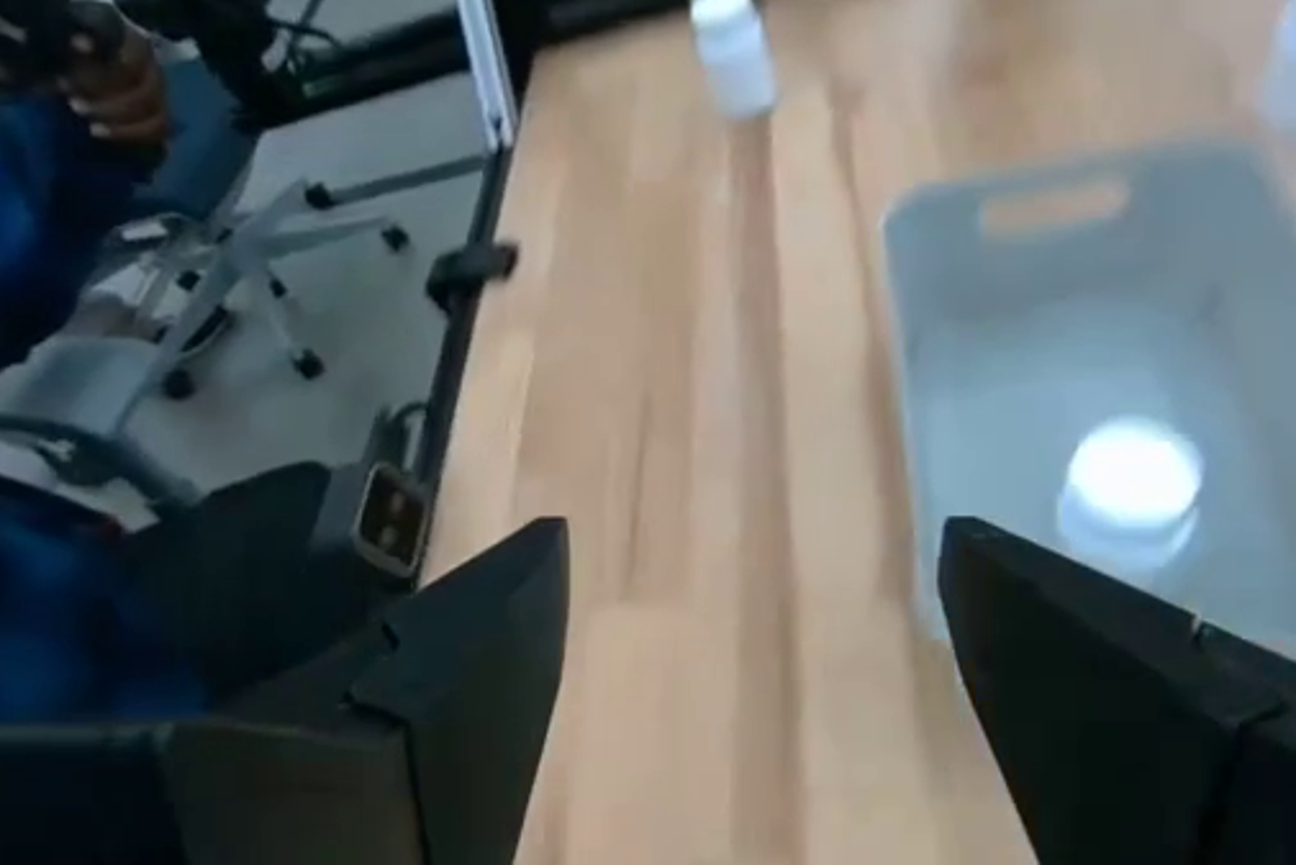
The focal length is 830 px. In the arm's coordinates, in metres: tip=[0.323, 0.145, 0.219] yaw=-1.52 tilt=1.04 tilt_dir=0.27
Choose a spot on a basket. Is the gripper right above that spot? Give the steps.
Basket: pixel (1235, 350)
Going straight down, the gripper lands at: (934, 833)
Gap right in the image ~ 0.153 m
Gap up in the image ~ 0.172 m
Image right, in the arm's axes = (cos(yaw), sin(yaw)) = (cos(-1.52), sin(-1.52)) = (0.051, -0.999)
Image up, in the arm's axes = (-sin(yaw), cos(yaw)) = (0.999, 0.051)
Move = gap right * image right + gap up * image up = 0.153 * (0.051, -0.999) + 0.172 * (0.999, 0.051) = (0.180, -0.144) m
Target = tip + move = (0.323, 0.145) + (0.180, -0.144) = (0.503, 0.001) m
Distance to move = sqrt(0.180**2 + (-0.144)**2) = 0.231 m
Lined up (within 0.02 m)? 0.231 >= 0.02, so no
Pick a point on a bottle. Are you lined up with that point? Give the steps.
Bottle: pixel (1130, 483)
Going straight down, the gripper lands at: (934, 833)
Gap right in the image ~ 0.079 m
Gap up in the image ~ 0.079 m
Image right, in the arm's axes = (cos(yaw), sin(yaw)) = (cos(-1.52), sin(-1.52)) = (0.051, -0.999)
Image up, in the arm's axes = (-sin(yaw), cos(yaw)) = (0.999, 0.051)
Move = gap right * image right + gap up * image up = 0.079 * (0.051, -0.999) + 0.079 * (0.999, 0.051) = (0.083, -0.075) m
Target = tip + move = (0.323, 0.145) + (0.083, -0.075) = (0.406, 0.070) m
Distance to move = sqrt(0.083**2 + (-0.075)**2) = 0.112 m
Lined up (within 0.02 m)? 0.112 >= 0.02, so no
